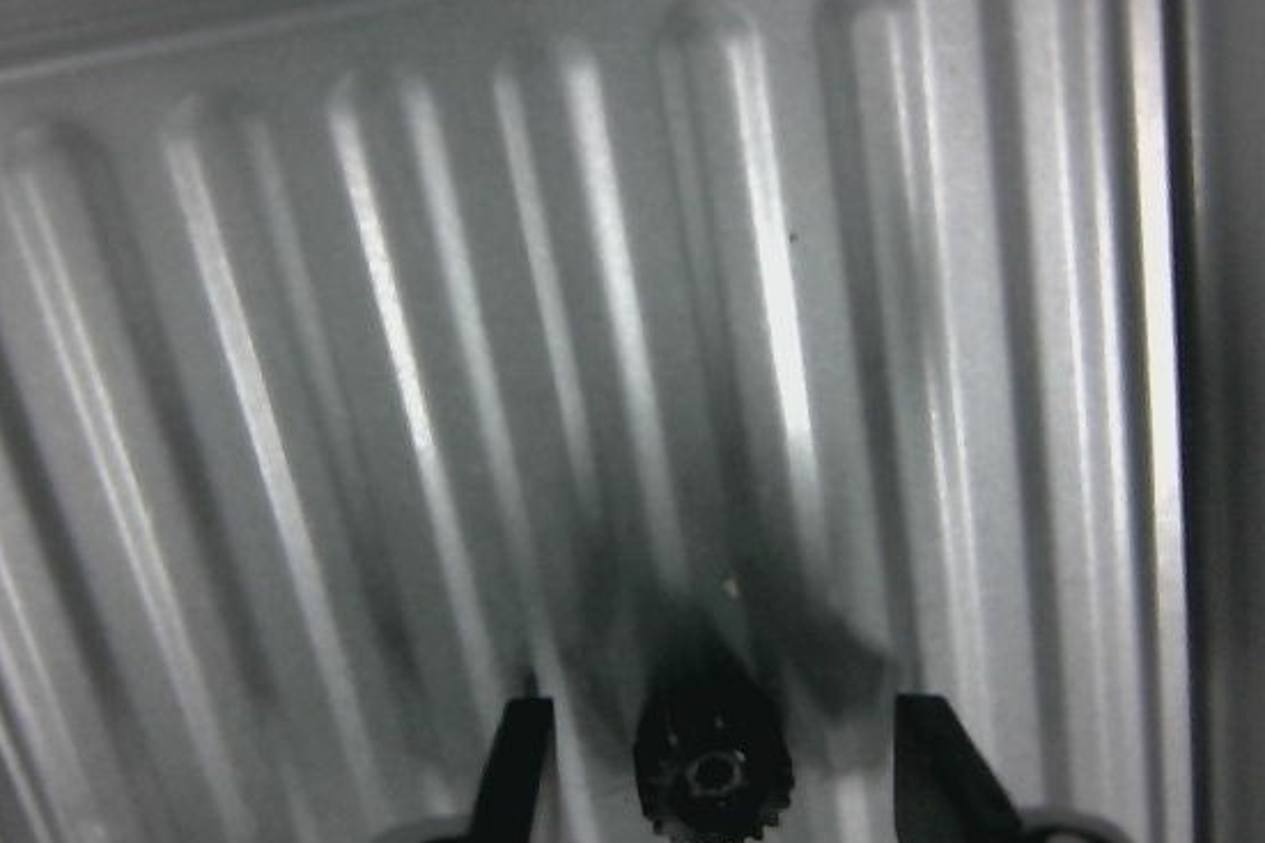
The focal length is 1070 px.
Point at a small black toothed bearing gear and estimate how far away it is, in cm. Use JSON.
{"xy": [715, 768], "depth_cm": 14.9}
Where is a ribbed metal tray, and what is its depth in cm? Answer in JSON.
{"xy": [464, 263], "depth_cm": 13.7}
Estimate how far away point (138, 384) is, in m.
0.139
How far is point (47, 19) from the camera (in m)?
0.126
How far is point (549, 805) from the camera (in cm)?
14.0
